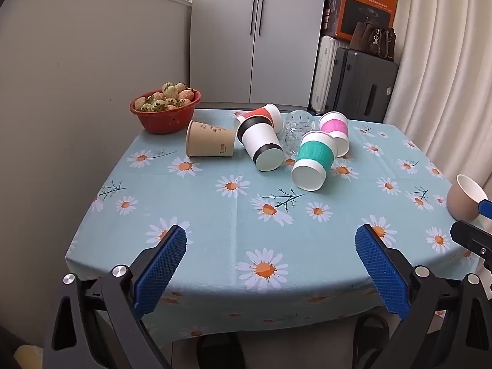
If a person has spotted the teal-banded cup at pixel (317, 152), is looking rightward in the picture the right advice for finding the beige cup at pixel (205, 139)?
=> No.
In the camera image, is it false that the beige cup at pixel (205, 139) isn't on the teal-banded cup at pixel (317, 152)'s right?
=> No.
